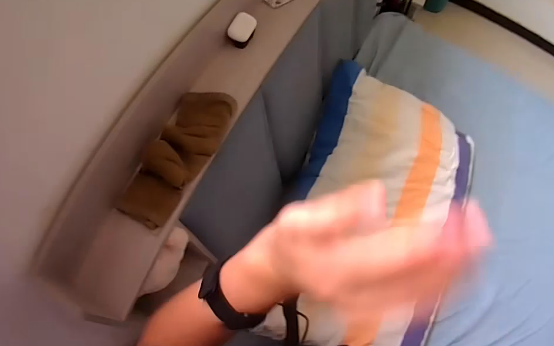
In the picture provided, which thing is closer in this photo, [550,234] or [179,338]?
[179,338]

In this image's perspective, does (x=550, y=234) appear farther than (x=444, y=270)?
Yes

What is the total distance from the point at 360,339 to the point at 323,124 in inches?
22.82

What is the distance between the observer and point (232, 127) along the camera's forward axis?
1.976 ft

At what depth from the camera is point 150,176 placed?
0.546 meters

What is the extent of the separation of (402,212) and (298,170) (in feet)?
1.055

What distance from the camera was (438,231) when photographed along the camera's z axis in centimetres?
90.5

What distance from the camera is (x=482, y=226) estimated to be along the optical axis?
0.967 m

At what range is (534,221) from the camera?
3.398 ft

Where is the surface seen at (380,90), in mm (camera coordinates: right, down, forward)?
(295, -239, 992)

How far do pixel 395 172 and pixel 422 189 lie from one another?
3.56 inches

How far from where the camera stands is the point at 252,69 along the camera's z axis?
0.657 meters

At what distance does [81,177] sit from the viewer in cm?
44.5

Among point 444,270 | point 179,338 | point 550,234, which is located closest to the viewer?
point 179,338

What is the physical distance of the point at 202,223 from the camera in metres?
0.626

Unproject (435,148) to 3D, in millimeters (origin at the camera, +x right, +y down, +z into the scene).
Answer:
(448, -71, 956)

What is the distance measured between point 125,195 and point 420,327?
0.743 meters

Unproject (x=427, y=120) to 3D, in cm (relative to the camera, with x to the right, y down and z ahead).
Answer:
(44.0, -15.6, 99.1)

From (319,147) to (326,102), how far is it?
0.128m

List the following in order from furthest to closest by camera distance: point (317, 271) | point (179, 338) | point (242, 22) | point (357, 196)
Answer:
point (242, 22) > point (179, 338) > point (317, 271) > point (357, 196)

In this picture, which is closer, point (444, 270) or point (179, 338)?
point (179, 338)

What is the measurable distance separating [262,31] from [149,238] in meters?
0.453

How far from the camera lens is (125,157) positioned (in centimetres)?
51.4
